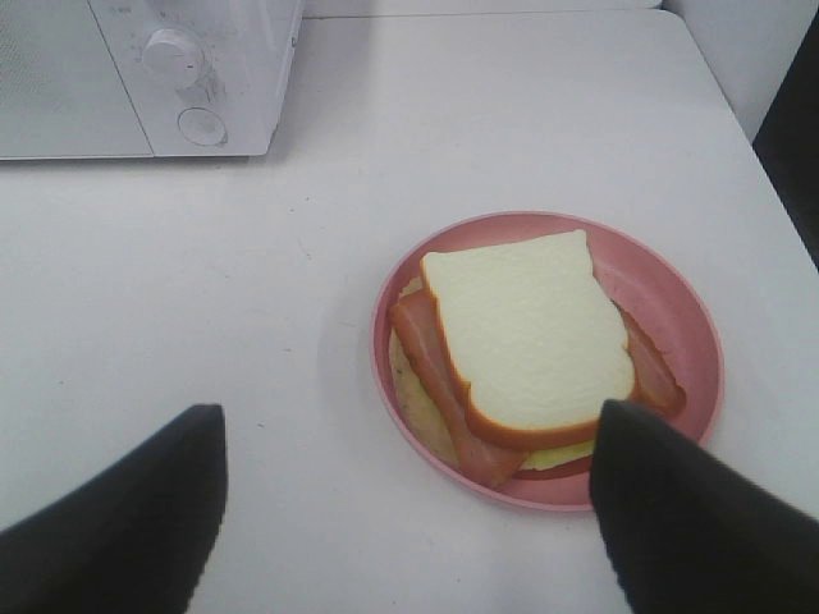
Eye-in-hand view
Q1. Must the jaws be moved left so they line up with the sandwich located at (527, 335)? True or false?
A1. False.

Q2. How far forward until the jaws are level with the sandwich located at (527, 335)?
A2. That'd be 8.8 inches.

